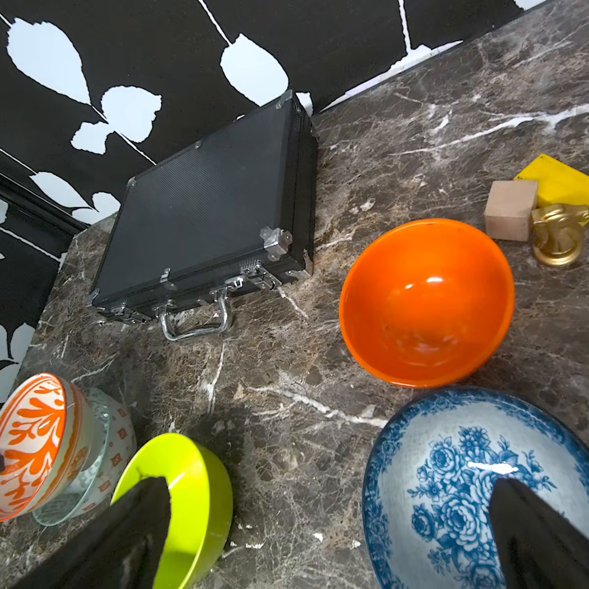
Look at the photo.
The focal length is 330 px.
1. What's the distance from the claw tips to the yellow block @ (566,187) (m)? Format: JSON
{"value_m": 0.263}
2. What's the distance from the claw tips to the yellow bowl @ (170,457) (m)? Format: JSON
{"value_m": 0.255}
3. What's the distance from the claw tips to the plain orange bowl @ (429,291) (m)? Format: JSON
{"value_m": 0.184}
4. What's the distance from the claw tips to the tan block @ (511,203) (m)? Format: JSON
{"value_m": 0.231}
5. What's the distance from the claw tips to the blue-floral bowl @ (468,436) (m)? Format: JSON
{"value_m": 0.145}
